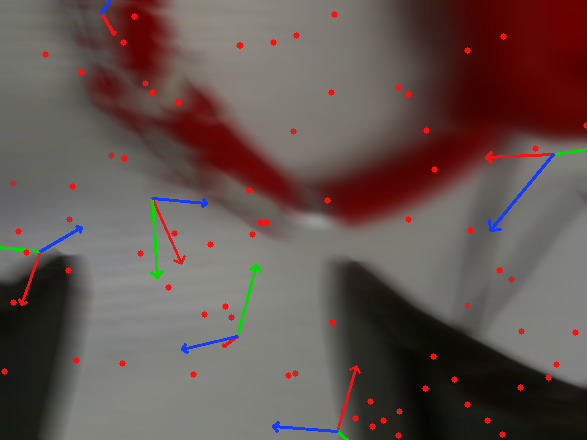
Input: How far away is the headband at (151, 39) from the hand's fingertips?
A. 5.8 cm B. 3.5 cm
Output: A
